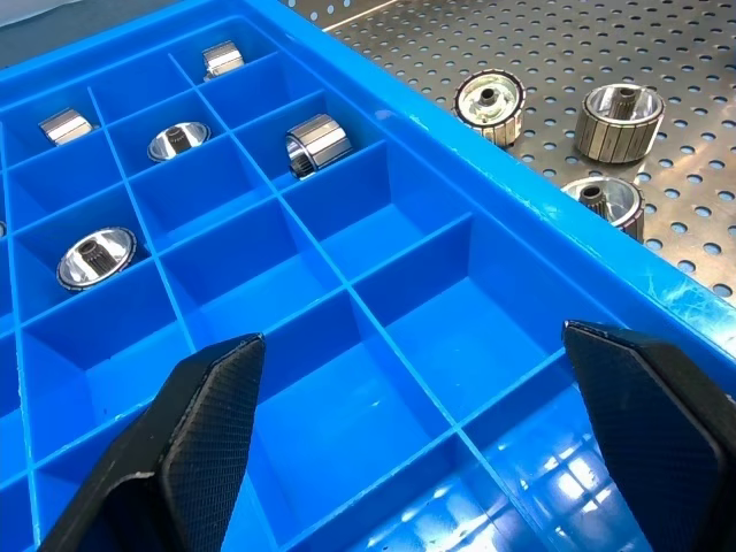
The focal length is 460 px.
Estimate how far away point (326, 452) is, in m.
0.175
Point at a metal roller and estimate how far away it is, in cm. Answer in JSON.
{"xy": [619, 120], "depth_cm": 26.4}
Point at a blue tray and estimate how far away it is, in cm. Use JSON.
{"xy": [409, 278], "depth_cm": 18.3}
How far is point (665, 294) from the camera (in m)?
0.113
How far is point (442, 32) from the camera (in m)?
0.418
